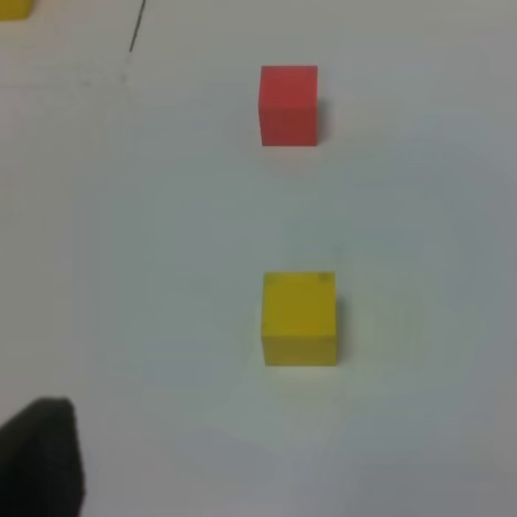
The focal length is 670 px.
The gripper's remaining advance to be level with the small matte red cube at 288,87 is 365 mm.
In the gripper's frame, the small matte red cube at 288,87 sits relative to its pointing line, up or down, at 2 mm up.
Only counting the approach direction, the matte yellow cube at 298,318 is forward of the fingertip plane by 213 mm.
